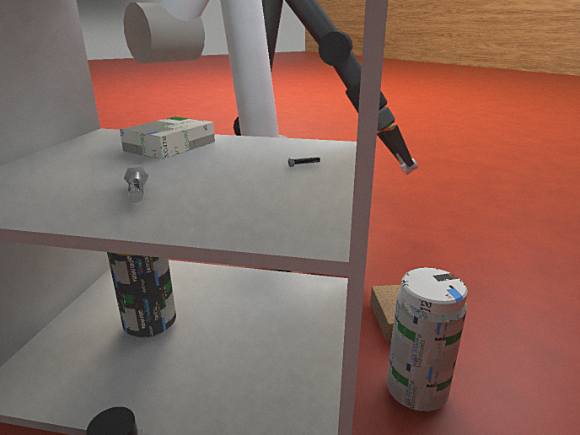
How much distance separates the camera from the box at (167, 136)? Give it in inches. Answer: approximately 18.7 inches
Depth reading at the surface at (169, 414)? Give it in inches. Answer: approximately 16.4 inches
Quick one: depth of the jar at (426, 338)? Give it in inches. Answer: approximately 15.2 inches
Distance, the surface at (71, 254) to the surface at (169, 414)? Give it in inches. Answer: approximately 10.9 inches
Check which of the surface at (345, 132) and the bolt at (136, 181) is farther from the camera. Answer: the surface at (345, 132)
How far away does the surface at (285, 390) sit from the point where this was shot? Give it in inches. Answer: approximately 17.4 inches
